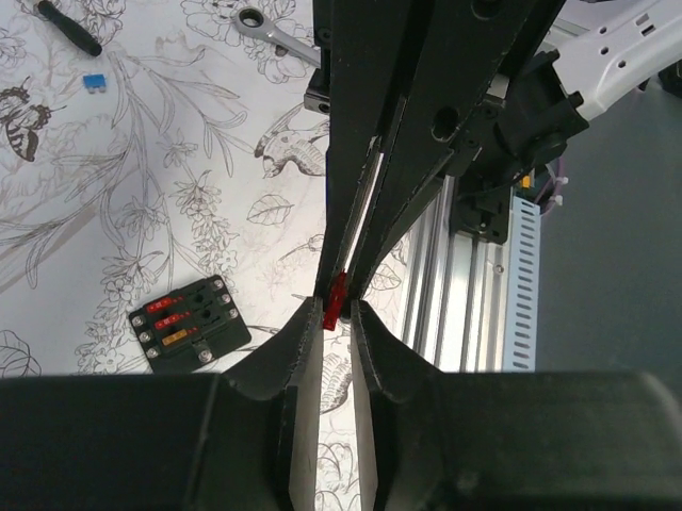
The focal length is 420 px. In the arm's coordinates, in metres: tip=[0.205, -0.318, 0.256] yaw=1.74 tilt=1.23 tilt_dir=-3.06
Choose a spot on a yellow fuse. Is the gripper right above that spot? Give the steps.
Yellow fuse: pixel (181, 334)
Spot straight below the gripper: (324, 306)
Gap right in the picture ≈ -0.075 m
Gap up in the picture ≈ 0.021 m (measured in the arm's xy plane; from this camera angle, the point appears below the landing spot)
Picture right, in the arm's axes = (cos(yaw), sin(yaw)) = (cos(1.74), sin(1.74)) = (-0.168, 0.986)
Picture up, in the arm's axes = (-sin(yaw), cos(yaw)) = (-0.986, -0.168)
Move = gap right × picture right + gap up × picture up = -0.075 × (-0.168, 0.986) + 0.021 × (-0.986, -0.168) = (-0.008, -0.077) m
New position = tip + move = (0.205, -0.318) + (-0.008, -0.077) = (0.197, -0.395) m
Length of the move = √((-0.008)² + (-0.077)²) = 0.077 m
Lined up (within 0.02 m)? 0.077 ≥ 0.02, so no
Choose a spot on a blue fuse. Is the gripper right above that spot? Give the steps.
Blue fuse: pixel (96, 82)
Spot straight below the gripper: (324, 306)
Gap right in the picture ≈ -0.191 m
Gap up in the picture ≈ 0.273 m
Picture right, in the arm's axes = (cos(yaw), sin(yaw)) = (cos(1.74), sin(1.74)) = (-0.168, 0.986)
Picture up, in the arm's axes = (-sin(yaw), cos(yaw)) = (-0.986, -0.168)
Move = gap right × picture right + gap up × picture up = -0.191 × (-0.168, 0.986) + 0.273 × (-0.986, -0.168) = (-0.237, -0.234) m
New position = tip + move = (0.205, -0.318) + (-0.237, -0.234) = (-0.032, -0.552) m
Length of the move = √((-0.237)² + (-0.234)²) = 0.333 m
Lined up (within 0.02 m)? 0.333 ≥ 0.02, so no
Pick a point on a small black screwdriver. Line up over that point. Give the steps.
Small black screwdriver: pixel (79, 36)
Spot straight below the gripper: (324, 306)
Gap right in the picture ≈ -0.210 m
Gap up in the picture ≈ 0.314 m
Picture right, in the arm's axes = (cos(yaw), sin(yaw)) = (cos(1.74), sin(1.74)) = (-0.168, 0.986)
Picture up, in the arm's axes = (-sin(yaw), cos(yaw)) = (-0.986, -0.168)
Move = gap right × picture right + gap up × picture up = -0.210 × (-0.168, 0.986) + 0.314 × (-0.986, -0.168) = (-0.274, -0.260) m
New position = tip + move = (0.205, -0.318) + (-0.274, -0.260) = (-0.069, -0.578) m
Length of the move = √((-0.274)² + (-0.260)²) = 0.378 m
Lined up before moving (within 0.02 m)? 0.378 ≥ 0.02, so no
